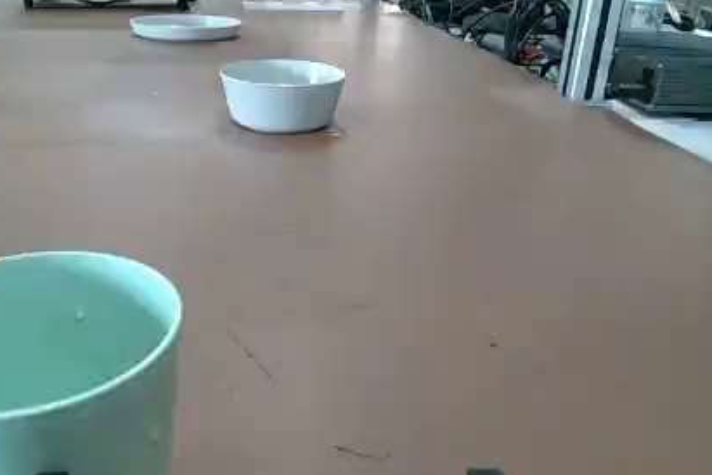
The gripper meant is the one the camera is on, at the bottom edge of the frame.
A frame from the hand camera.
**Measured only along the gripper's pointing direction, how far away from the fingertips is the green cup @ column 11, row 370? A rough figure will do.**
Roughly 4 cm.

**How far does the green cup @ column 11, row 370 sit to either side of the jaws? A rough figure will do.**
Just about 8 cm left.

